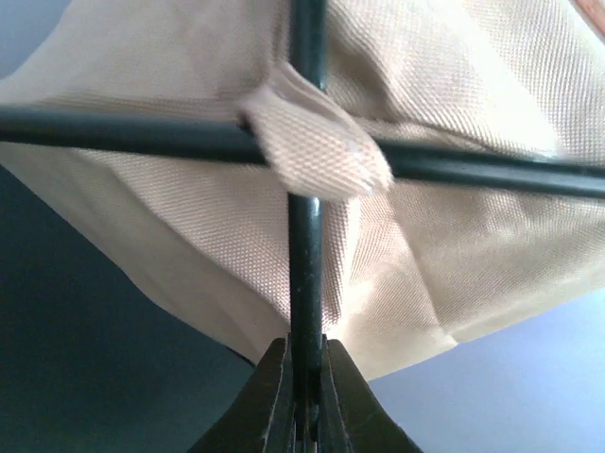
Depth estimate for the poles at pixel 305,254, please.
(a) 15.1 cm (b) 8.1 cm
b
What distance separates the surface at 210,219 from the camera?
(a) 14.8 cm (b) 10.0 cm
b
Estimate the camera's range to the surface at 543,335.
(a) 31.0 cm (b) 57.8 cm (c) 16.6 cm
b
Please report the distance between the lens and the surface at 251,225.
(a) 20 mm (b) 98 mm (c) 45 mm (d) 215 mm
b
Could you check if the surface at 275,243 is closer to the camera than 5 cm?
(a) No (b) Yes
a
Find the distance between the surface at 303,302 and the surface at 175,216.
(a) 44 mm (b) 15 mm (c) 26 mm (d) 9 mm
a
